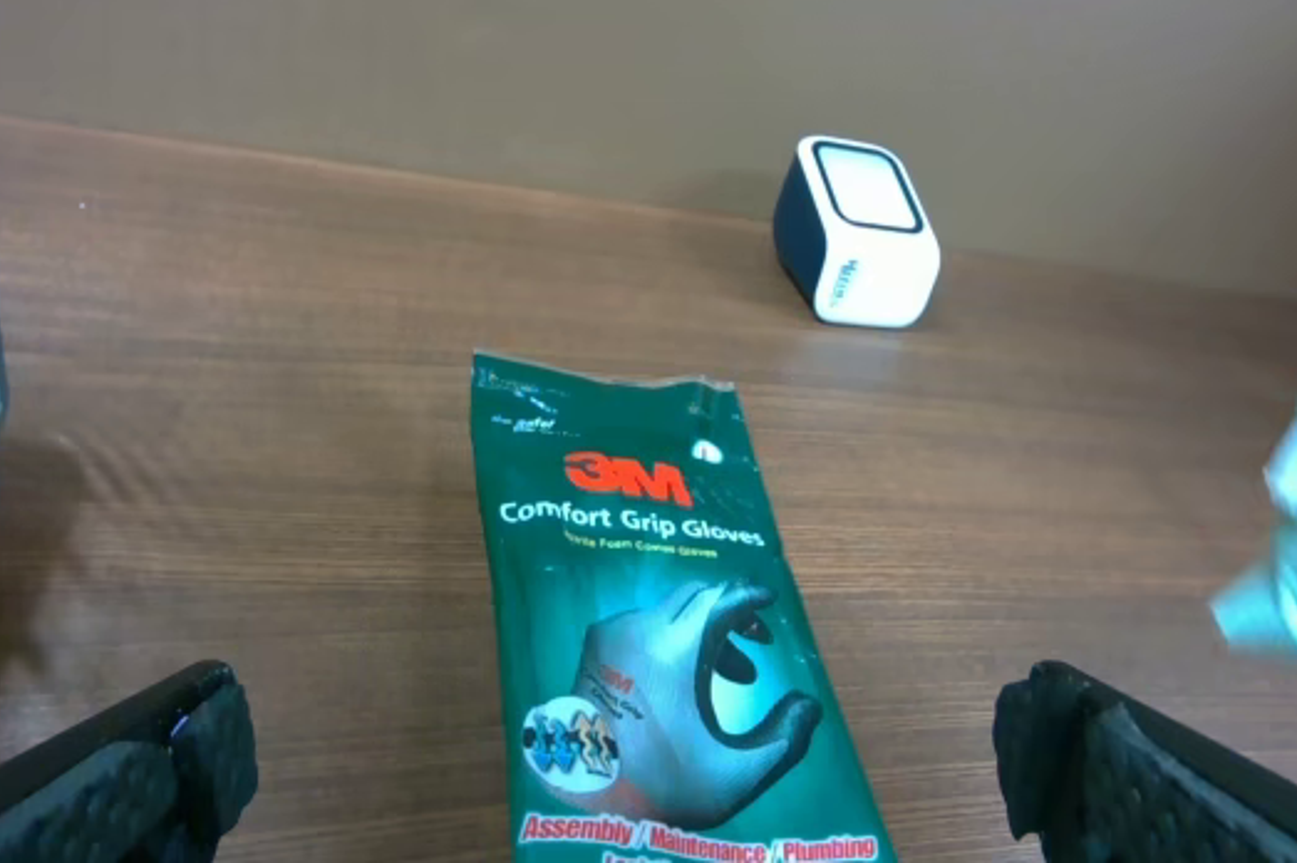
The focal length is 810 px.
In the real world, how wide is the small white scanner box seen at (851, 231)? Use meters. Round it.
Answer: 0.11 m wide.
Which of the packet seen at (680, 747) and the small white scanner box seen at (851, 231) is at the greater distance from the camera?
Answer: The small white scanner box.
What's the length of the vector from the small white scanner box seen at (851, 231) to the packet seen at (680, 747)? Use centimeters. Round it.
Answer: About 38 cm.
